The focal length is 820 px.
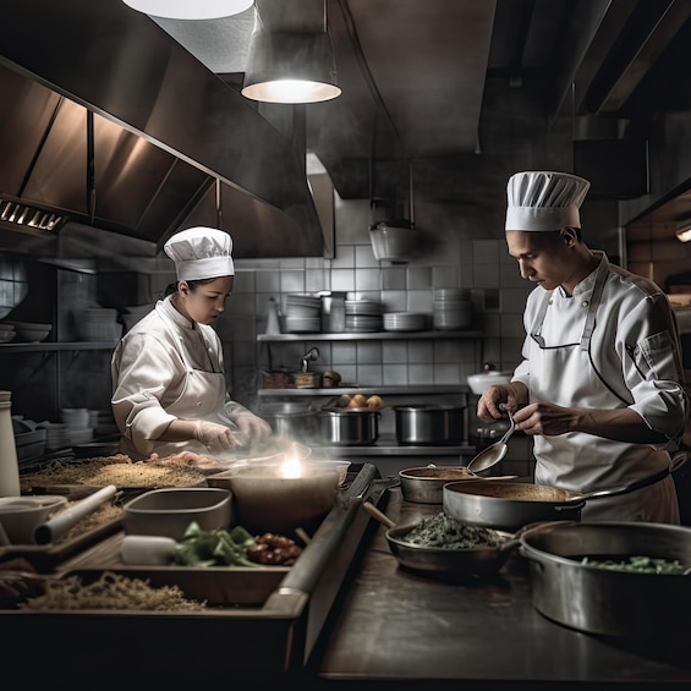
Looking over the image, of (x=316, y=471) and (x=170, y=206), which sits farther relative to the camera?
(x=170, y=206)

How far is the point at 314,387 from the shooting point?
5.46 m

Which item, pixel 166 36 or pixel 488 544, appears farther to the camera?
pixel 166 36

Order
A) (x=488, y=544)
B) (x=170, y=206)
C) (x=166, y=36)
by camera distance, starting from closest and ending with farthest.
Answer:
(x=488, y=544)
(x=166, y=36)
(x=170, y=206)

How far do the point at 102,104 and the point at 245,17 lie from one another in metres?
1.86

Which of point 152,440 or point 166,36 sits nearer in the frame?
point 166,36

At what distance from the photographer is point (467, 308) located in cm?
547

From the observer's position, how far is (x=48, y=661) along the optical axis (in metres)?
1.15

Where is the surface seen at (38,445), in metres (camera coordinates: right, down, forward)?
(-1.41, 0.46, 3.76)

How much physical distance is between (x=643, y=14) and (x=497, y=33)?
2274 millimetres

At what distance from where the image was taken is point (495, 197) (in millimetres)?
5680

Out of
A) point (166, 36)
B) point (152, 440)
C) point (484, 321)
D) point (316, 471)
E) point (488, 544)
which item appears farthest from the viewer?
point (484, 321)

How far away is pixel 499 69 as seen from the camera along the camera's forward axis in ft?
18.6

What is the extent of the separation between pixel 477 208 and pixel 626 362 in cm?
357

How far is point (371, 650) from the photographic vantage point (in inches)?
46.7

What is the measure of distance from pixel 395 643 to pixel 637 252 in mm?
4871

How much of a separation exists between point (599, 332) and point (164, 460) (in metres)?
1.32

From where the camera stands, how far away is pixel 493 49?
17.4 feet

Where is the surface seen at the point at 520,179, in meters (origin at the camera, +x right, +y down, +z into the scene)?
(0.53, -0.50, 2.46)

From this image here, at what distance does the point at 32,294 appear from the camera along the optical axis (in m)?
4.43

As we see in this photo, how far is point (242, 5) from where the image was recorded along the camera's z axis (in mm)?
1897

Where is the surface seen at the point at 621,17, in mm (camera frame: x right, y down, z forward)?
(939, -1114, 2778)

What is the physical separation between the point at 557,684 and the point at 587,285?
1544 mm
